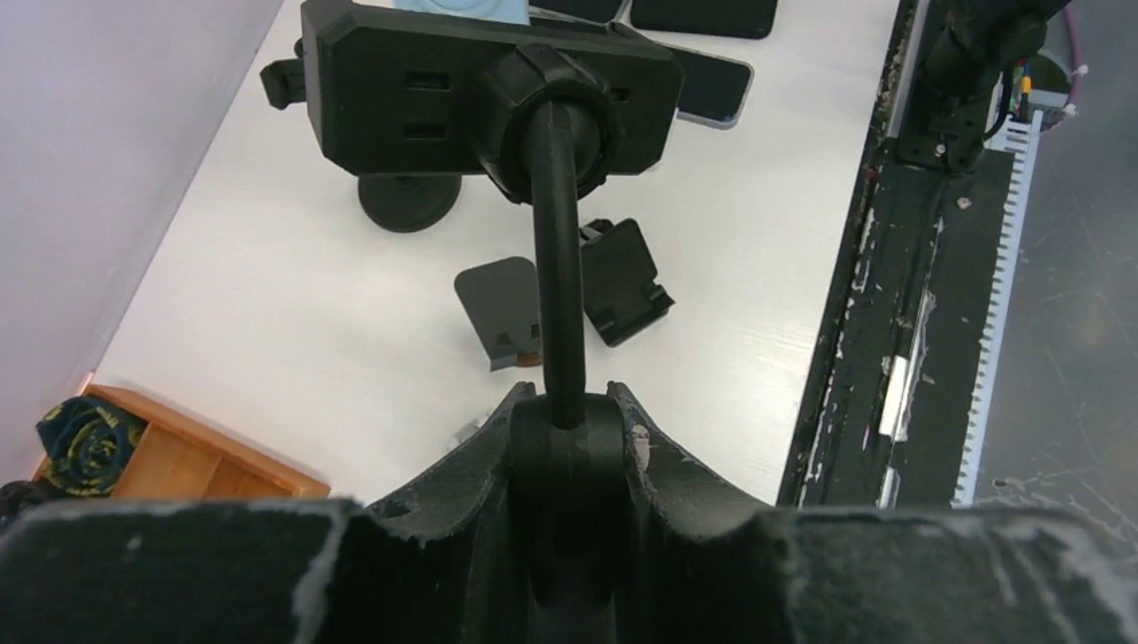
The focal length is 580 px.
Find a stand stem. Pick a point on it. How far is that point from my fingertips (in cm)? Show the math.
Where the fingertips would meet: at (570, 396), depth ≈ 14.9 cm
Stand stem: at (550, 126), depth ≈ 10.7 cm
Ahead = object depth - fingertip depth = 10.7 - 14.9 = -4.2 cm
Right of the fingertips ≈ -0.3 cm
Down from the fingertips ≈ -5.5 cm
Total distance = √(ahead² + right² + down²) = √((-4.2)² + (-0.3)² + (-5.5)²) = 6.9 cm
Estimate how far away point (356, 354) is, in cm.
57.6
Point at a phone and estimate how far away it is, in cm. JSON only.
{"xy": [717, 77], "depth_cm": 58.7}
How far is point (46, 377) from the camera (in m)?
0.592
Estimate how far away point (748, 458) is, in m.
0.499
